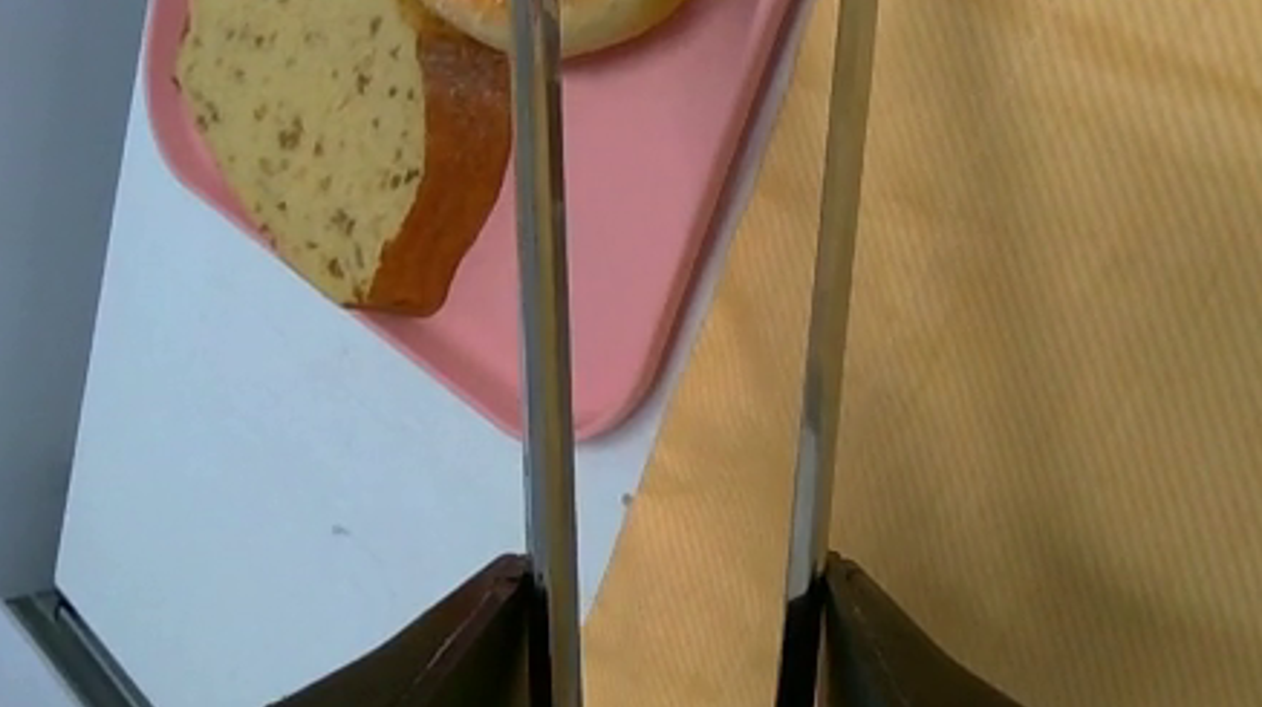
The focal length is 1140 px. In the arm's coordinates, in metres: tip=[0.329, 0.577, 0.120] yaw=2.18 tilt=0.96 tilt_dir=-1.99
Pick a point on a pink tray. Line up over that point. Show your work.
Pink tray: pixel (656, 111)
Where the gripper would land: (969, 504)
Offset right in the image ≈ -0.076 m
Offset up in the image ≈ 0.083 m
Image right, in the arm's axes = (cos(yaw), sin(yaw)) = (cos(2.18), sin(2.18)) = (-0.572, 0.820)
Image up, in the arm's axes = (-sin(yaw), cos(yaw)) = (-0.820, -0.572)
Move = offset right × image right + offset up × image up = -0.076 × (-0.572, 0.820) + 0.083 × (-0.820, -0.572) = (-0.025, -0.110) m
New position = tip + move = (0.329, 0.577) + (-0.025, -0.110) = (0.304, 0.467) m
Length of the move = √((-0.025)² + (-0.110)²) = 0.113 m
Already lined up (within 0.02 m)? 0.113 ≥ 0.02, so no
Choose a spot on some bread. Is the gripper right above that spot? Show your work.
Bread: pixel (356, 122)
Where the gripper would land: (969, 504)
Offset right in the image ≈ -0.154 m
Offset up in the image ≈ 0.084 m
Image right, in the arm's axes = (cos(yaw), sin(yaw)) = (cos(2.18), sin(2.18)) = (-0.572, 0.820)
Image up, in the arm's axes = (-sin(yaw), cos(yaw)) = (-0.820, -0.572)
Move = offset right × image right + offset up × image up = -0.154 × (-0.572, 0.820) + 0.084 × (-0.820, -0.572) = (0.019, -0.174) m
New position = tip + move = (0.329, 0.577) + (0.019, -0.174) = (0.348, 0.403) m
Length of the move = √(0.019² + (-0.174)²) = 0.175 m
Lined up (within 0.02 m)? 0.175 ≥ 0.02, so no
